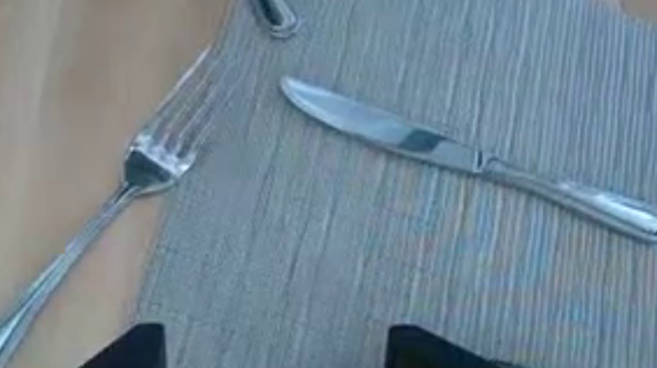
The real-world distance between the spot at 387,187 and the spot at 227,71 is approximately 97 millimeters.
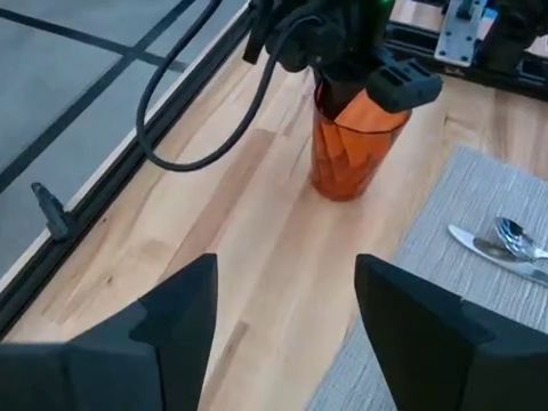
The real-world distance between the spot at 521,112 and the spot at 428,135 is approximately 148 millimeters.
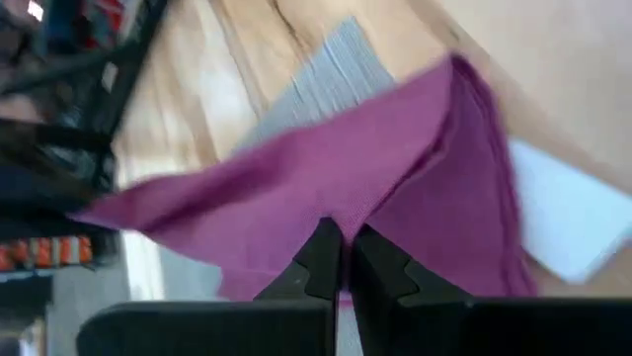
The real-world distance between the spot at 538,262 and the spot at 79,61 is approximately 585 millimeters.
